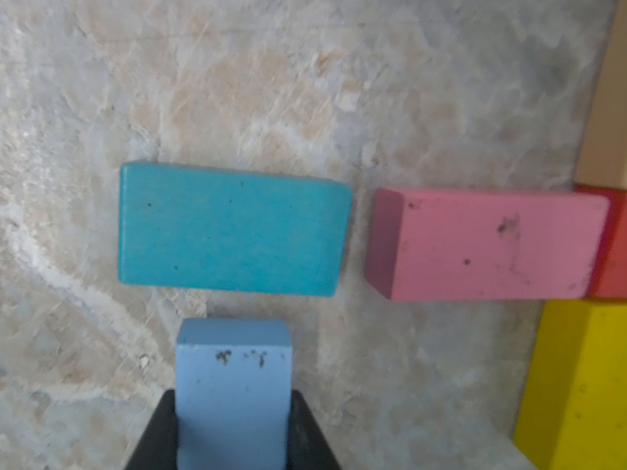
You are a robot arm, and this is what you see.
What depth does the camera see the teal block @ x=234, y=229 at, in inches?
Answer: 3.3 inches
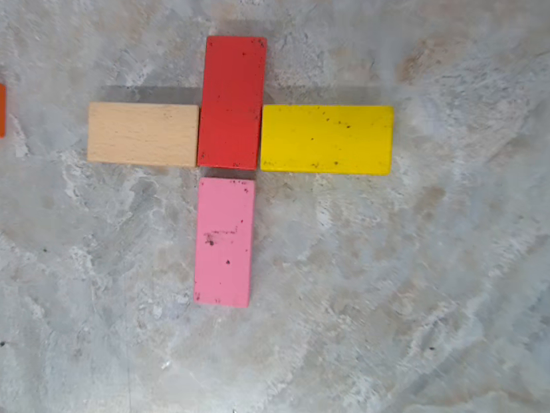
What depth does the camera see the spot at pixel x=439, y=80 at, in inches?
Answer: 9.2 inches
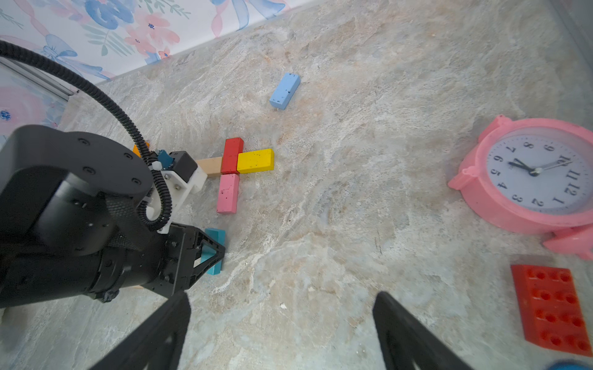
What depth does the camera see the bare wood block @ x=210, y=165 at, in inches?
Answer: 14.6 inches
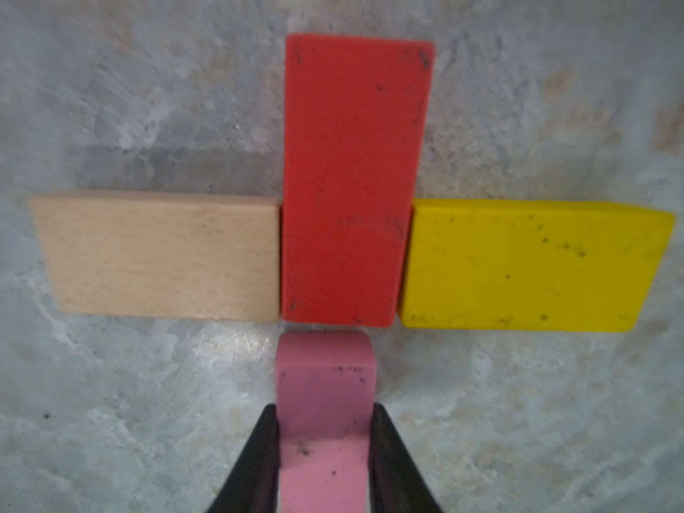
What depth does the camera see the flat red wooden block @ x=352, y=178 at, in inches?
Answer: 2.6 inches
